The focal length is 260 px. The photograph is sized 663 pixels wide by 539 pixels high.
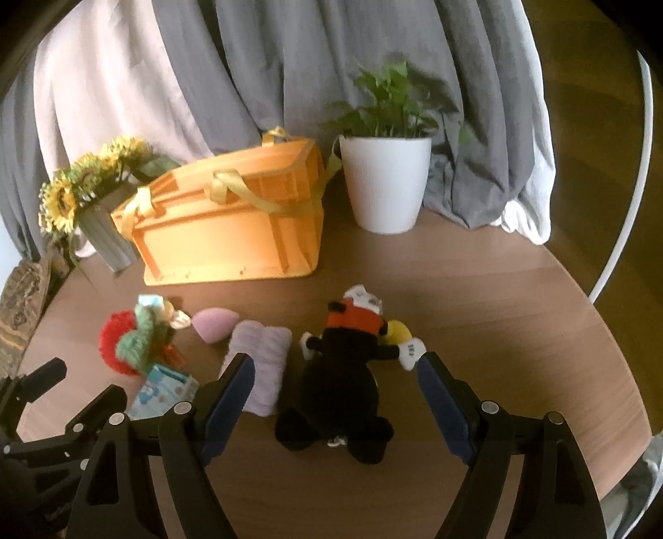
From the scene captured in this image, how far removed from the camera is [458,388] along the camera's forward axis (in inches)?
3.07

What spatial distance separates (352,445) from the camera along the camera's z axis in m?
0.15

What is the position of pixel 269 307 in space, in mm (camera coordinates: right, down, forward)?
(-78, 26, 295)

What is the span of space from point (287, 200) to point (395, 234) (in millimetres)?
206

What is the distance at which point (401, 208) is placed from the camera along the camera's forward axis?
36.1 centimetres

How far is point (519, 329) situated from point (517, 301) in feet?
0.16

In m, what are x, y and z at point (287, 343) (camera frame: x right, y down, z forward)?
(-0.043, 0.052, 0.223)

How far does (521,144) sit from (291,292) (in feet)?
1.36

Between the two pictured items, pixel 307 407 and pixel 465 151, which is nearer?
pixel 307 407

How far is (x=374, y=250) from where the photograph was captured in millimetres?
365

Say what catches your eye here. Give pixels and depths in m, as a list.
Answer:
- green plant [390, 103]: 0.261 m
- black plush toy [340, 382]: 0.163 m

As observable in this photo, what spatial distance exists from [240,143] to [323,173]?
24.5 centimetres

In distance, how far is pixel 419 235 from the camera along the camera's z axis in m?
0.39

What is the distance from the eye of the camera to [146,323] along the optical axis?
229 millimetres

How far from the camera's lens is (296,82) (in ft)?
1.05

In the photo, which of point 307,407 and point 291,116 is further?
point 291,116

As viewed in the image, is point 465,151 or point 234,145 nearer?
point 465,151

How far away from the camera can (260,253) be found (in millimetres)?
309
